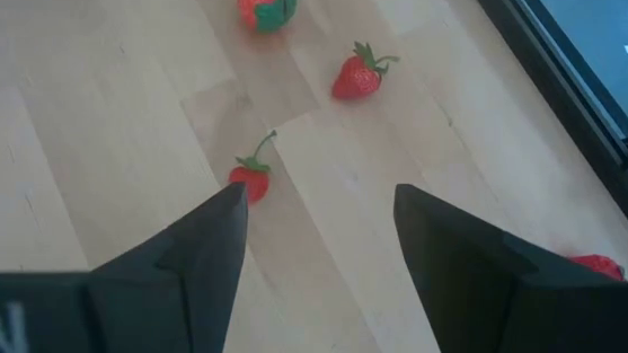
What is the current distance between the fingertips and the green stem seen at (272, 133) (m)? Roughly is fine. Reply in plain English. The distance separating the green stem seen at (272, 133) from the fingertips is 0.16 m.
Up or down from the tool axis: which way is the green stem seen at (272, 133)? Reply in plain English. To aim directly at the green stem seen at (272, 133), the end effector must shift, in its own frame, down.
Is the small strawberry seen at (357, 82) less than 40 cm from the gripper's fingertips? Yes
